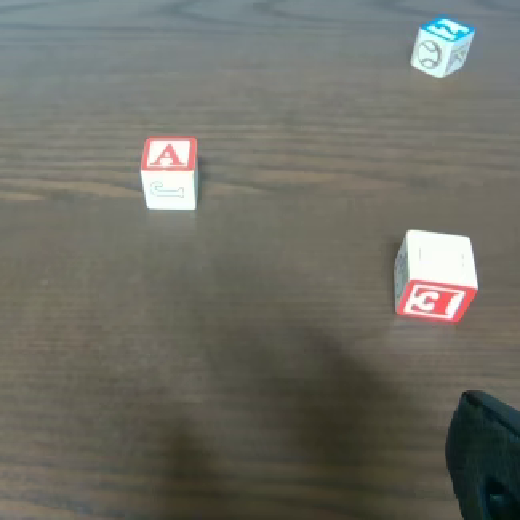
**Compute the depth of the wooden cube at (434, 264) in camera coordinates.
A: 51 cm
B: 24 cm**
B

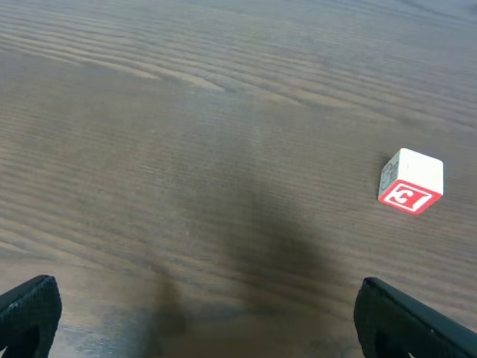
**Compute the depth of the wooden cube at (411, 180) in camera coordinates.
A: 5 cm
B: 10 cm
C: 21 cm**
C

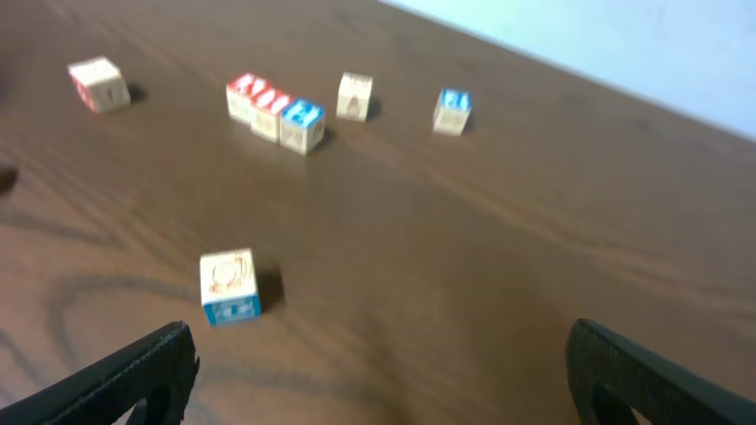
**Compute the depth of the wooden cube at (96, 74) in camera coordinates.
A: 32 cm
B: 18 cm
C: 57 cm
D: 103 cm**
A

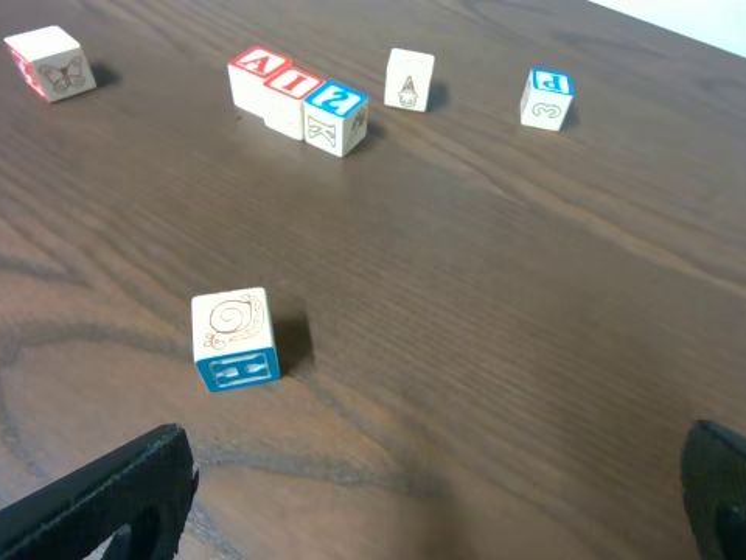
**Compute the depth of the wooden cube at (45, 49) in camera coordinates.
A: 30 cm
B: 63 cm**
A

